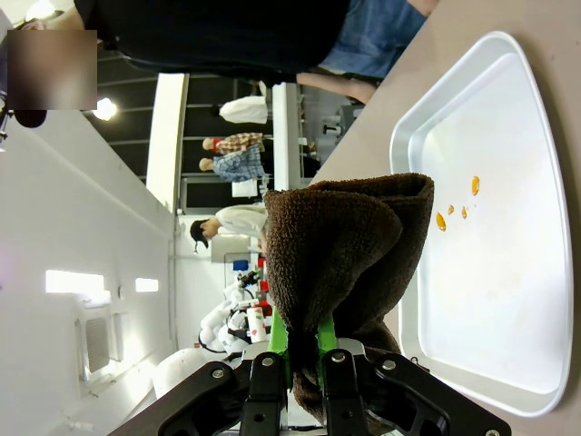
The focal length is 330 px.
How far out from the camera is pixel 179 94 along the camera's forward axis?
6696mm

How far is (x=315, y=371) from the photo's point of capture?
115mm

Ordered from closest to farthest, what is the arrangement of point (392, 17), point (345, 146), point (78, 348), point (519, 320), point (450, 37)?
point (519, 320) → point (450, 37) → point (392, 17) → point (345, 146) → point (78, 348)

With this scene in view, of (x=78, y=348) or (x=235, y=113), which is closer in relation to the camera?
(x=78, y=348)

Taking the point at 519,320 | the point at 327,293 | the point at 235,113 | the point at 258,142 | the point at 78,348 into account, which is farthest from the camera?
the point at 235,113

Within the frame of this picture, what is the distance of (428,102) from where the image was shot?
1.268 feet

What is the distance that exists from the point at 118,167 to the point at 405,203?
419.5cm

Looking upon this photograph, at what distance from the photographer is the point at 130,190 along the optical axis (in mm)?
4064

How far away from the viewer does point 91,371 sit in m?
2.45

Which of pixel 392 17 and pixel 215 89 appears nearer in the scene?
pixel 392 17

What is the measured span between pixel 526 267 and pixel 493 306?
0.215 feet

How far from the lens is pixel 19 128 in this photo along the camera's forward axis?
1672 mm

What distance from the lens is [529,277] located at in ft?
0.82

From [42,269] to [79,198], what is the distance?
90.5 cm

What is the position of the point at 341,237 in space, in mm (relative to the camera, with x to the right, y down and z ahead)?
(17, 4, 113)

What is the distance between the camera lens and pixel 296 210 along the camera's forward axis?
11.4 centimetres

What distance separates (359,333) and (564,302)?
0.21 metres

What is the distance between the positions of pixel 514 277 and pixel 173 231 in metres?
6.57

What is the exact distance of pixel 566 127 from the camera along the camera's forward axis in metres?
0.20

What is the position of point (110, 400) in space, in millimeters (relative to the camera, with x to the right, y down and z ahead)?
(-1833, 1772, 2679)

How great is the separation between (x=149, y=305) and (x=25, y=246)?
286.0 centimetres

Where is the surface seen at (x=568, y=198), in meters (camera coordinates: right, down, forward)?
(0.227, -0.022, 0.202)

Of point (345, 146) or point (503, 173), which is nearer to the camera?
point (503, 173)
